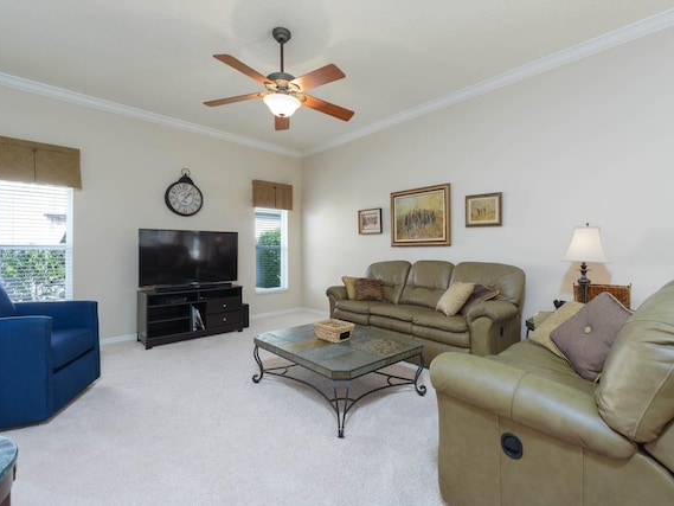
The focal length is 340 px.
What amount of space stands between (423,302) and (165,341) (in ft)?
10.3

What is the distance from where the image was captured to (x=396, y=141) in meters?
4.74

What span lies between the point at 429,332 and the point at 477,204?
165 centimetres

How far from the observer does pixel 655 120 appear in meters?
2.67

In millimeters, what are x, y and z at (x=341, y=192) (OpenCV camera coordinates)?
(89, -991, 5588)

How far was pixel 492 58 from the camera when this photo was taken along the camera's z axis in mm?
3216

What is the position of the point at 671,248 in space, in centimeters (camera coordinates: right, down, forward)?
(267, -4, 260)

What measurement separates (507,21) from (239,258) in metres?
4.50

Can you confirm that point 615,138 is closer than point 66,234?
Yes

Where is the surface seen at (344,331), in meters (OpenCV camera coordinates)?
(0.06, 0.64, 2.78)

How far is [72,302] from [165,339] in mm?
1369

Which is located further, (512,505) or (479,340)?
(479,340)

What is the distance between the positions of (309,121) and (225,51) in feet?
5.96

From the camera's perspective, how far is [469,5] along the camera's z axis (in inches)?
98.3

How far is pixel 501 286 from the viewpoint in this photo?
3342mm

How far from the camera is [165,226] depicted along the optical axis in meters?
4.81

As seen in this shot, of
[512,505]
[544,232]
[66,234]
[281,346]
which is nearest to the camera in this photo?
[512,505]

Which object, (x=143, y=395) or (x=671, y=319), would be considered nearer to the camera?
(x=671, y=319)

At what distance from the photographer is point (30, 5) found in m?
2.61

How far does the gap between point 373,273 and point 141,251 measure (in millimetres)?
2946

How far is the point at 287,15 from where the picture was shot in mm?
2651

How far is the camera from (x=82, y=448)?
6.82 feet

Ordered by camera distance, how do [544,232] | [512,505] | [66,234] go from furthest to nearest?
[66,234] → [544,232] → [512,505]
